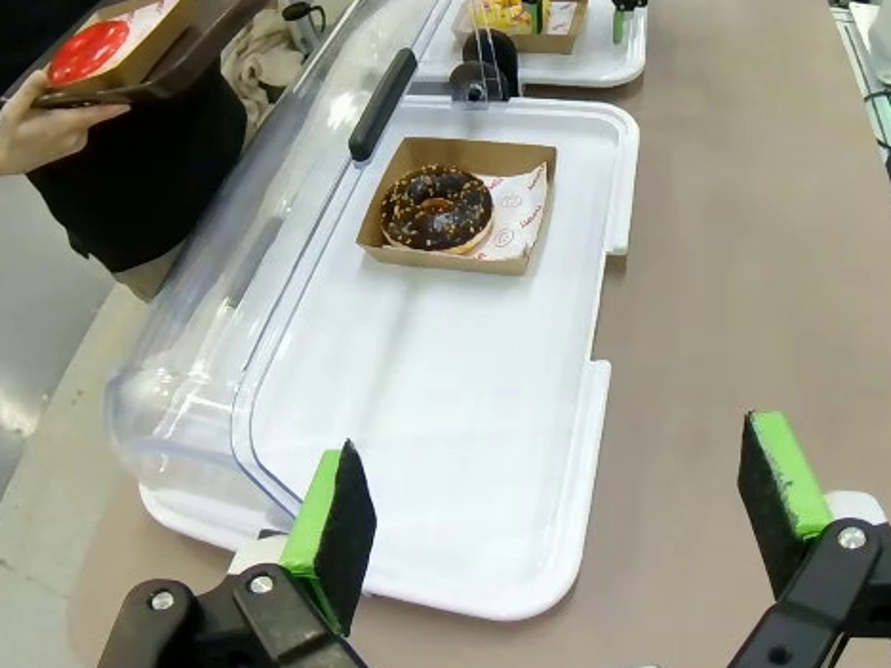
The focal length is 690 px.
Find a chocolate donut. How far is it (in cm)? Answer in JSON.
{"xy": [438, 208], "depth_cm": 56.0}
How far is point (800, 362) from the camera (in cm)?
46.5
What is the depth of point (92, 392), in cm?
152.3
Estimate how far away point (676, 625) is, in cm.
35.8
